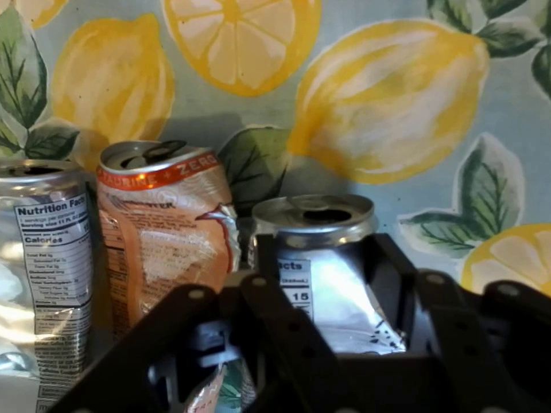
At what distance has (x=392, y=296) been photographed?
14.3 cm

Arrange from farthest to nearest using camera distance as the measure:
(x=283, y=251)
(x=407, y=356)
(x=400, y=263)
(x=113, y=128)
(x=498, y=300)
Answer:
(x=113, y=128) → (x=283, y=251) → (x=400, y=263) → (x=498, y=300) → (x=407, y=356)

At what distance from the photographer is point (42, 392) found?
22.5 cm

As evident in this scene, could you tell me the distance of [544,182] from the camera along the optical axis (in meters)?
0.198

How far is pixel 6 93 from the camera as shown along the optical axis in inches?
9.14

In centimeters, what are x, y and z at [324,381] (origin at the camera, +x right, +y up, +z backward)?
(0.9, -3.2, -7.8)

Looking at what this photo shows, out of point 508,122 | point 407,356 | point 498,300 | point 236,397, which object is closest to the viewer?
point 407,356

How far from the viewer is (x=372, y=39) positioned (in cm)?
19.4

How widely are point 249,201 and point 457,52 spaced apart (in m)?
0.119

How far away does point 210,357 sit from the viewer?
0.117m

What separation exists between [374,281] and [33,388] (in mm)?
196

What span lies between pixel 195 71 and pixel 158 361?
15.9 cm

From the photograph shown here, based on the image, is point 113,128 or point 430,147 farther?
point 113,128

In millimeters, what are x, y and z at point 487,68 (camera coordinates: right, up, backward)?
(91, 60, -189)

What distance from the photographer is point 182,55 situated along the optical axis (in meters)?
0.211

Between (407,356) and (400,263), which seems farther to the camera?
(400,263)

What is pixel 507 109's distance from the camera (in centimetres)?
19.2

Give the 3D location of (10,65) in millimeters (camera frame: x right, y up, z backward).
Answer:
(-148, 79, -228)

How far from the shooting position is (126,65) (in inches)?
8.55

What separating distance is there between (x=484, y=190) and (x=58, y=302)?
0.219 metres

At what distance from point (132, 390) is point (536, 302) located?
0.342ft

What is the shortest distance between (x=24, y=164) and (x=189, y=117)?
0.092 m
